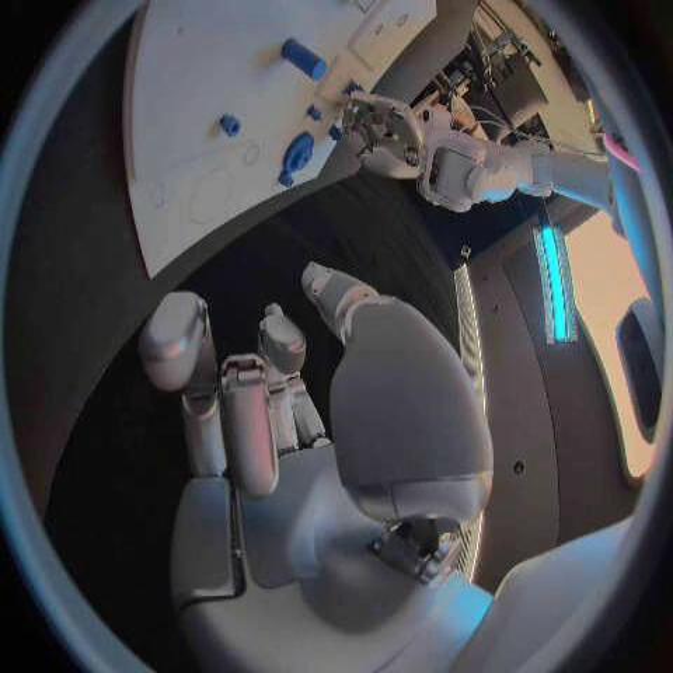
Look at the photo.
### For this image, determine the depth of pixel (189, 175). Reply in plain English.
Close to 12.8 cm.

### Has pixel (226, 177) got more than 40 cm of space between it and the camera? Reply YES or NO.
NO.

### How far away from the viewer does pixel (188, 159) sit? Reply in plain English.
Looks like 11.3 cm.

